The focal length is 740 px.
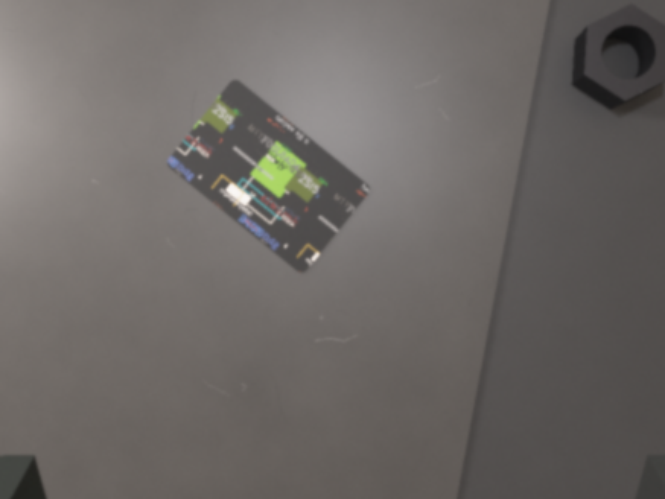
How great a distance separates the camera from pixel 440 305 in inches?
13.99

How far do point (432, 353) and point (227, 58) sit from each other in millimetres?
174

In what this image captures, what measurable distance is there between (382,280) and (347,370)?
0.153ft

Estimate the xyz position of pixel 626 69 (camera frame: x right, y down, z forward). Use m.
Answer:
(0.142, -0.087, 0.358)

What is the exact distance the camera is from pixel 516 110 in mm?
356

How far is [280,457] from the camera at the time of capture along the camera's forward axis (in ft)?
1.168

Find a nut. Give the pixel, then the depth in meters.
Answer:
(639, 38), 0.347 meters

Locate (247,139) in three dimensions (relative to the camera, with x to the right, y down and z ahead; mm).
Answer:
(-41, -53, 359)

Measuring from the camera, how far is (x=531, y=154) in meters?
0.358

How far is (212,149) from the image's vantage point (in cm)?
36.0

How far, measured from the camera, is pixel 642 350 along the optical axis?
35.4cm

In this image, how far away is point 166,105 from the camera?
362mm

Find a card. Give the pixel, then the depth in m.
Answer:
[268, 175], 0.359 m

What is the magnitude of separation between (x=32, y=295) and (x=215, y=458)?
0.120 metres

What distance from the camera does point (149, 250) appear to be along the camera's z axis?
0.361m
